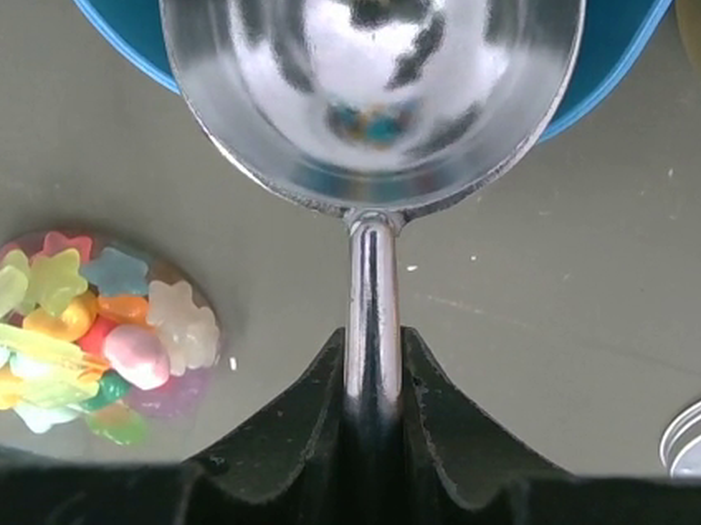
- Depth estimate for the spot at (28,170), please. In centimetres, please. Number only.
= 20.1
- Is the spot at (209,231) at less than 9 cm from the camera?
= Nope.
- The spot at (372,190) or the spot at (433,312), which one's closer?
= spot at (372,190)
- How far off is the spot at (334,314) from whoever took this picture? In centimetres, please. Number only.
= 22.5
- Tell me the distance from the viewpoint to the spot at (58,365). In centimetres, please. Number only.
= 21.1
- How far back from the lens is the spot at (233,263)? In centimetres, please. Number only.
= 21.5
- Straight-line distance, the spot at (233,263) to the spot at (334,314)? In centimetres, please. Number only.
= 3.8
